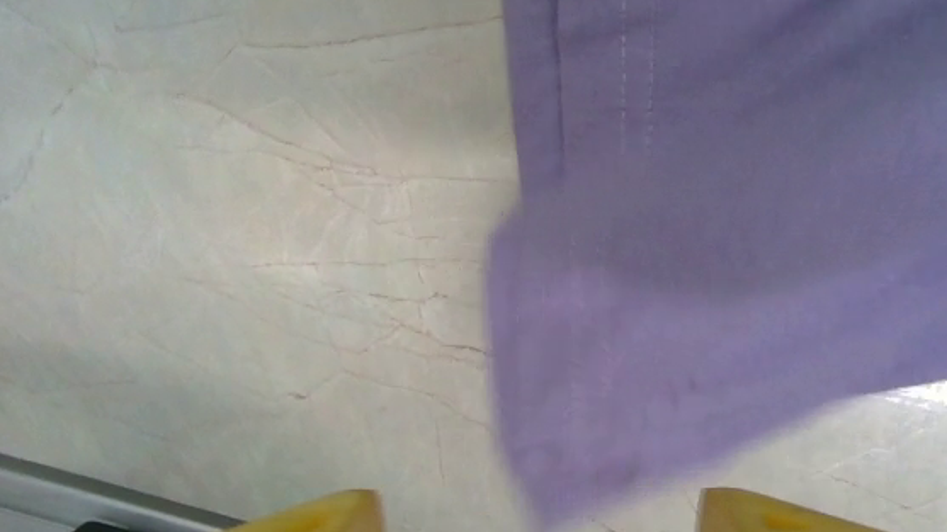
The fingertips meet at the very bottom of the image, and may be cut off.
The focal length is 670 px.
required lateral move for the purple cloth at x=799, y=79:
Right.
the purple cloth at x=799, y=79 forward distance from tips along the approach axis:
0.085 metres.
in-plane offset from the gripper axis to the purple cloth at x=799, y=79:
Right by 0.059 metres, up by 0.046 metres.
